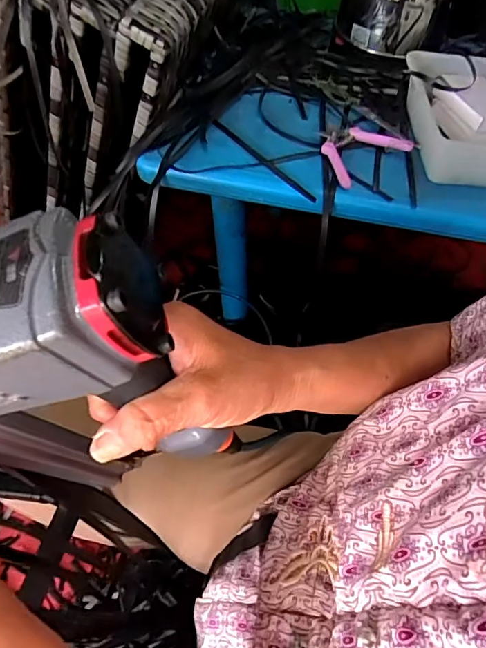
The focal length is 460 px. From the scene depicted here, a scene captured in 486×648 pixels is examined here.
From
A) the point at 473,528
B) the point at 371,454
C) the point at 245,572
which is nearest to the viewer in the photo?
the point at 473,528

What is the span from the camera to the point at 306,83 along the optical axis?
80.5 centimetres

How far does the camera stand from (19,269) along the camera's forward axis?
16.2cm

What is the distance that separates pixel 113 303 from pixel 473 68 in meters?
0.822

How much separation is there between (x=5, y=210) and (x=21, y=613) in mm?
997

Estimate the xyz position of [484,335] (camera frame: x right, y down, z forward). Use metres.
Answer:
(0.170, 0.008, 0.302)

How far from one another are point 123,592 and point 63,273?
0.762 meters

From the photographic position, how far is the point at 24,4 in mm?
651

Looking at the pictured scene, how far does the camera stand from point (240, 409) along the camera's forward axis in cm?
25.5

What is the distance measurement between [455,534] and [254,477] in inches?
11.21

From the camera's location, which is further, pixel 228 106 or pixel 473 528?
pixel 228 106

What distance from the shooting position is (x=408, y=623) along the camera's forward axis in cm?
18.3

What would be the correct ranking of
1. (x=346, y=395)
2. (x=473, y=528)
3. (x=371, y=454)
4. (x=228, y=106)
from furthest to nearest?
(x=228, y=106)
(x=346, y=395)
(x=371, y=454)
(x=473, y=528)

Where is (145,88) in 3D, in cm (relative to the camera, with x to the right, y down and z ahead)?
(-13.0, -32.5, 65.2)

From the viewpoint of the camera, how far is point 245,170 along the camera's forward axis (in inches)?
26.33

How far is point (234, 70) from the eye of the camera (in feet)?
2.711

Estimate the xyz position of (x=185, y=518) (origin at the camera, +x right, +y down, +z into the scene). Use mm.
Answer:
(-52, 187, 444)

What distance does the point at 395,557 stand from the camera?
0.680ft

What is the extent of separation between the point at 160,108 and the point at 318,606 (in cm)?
67.8

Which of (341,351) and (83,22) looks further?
(83,22)

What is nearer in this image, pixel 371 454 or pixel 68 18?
pixel 371 454

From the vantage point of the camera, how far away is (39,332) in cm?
15.6

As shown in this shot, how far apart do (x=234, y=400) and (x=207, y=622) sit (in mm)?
244
